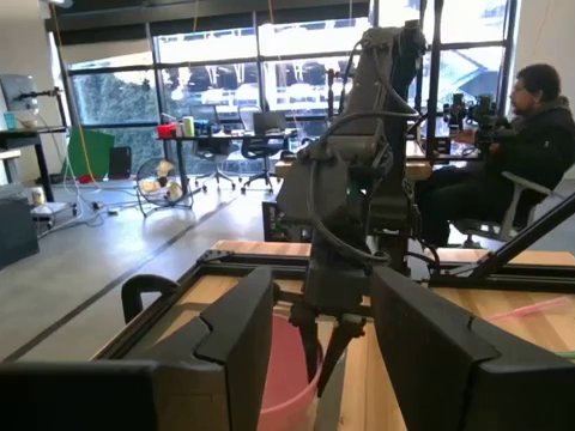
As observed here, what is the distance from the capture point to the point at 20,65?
450.9 centimetres

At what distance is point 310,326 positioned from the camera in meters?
0.382

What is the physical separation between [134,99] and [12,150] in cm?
181.8

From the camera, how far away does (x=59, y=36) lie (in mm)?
4972

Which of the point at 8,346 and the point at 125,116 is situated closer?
the point at 8,346

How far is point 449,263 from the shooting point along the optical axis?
728 millimetres

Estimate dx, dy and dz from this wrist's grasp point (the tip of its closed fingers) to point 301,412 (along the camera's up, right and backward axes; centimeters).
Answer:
(-16.4, 0.2, -25.0)

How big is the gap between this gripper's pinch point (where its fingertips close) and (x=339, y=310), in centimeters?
26.4

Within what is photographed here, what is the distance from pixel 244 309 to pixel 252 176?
15.975 ft

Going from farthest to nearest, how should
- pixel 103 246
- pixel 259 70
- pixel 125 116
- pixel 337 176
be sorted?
pixel 125 116, pixel 259 70, pixel 103 246, pixel 337 176

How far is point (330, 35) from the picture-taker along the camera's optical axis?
4473 mm

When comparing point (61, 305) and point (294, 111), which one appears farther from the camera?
point (294, 111)

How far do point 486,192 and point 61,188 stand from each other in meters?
5.262

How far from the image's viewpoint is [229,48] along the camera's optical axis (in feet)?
15.432

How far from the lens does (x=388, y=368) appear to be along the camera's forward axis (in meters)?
0.092

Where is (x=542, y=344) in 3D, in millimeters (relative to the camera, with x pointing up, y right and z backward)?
(-174, 343, -515)

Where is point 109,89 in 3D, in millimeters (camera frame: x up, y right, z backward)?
(1659, -2335, -5085)

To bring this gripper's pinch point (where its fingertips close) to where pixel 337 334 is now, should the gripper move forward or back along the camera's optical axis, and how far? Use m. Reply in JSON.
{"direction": "forward", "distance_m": 0.267}

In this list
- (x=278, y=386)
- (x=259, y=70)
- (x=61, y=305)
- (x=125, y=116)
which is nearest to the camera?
(x=278, y=386)

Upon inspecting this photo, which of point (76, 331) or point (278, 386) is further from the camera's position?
point (76, 331)

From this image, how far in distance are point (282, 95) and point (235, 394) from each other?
192.13 inches

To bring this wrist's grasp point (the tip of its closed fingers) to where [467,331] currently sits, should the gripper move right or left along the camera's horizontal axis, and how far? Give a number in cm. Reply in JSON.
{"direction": "right", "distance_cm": 2.1}

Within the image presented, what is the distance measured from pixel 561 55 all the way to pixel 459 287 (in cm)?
432.5

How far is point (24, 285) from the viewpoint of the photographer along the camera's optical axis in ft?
9.595

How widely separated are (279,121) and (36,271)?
9.368 ft

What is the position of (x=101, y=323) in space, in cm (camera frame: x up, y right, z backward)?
(-66.3, -113.8, -235.4)

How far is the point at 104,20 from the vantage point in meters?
4.914
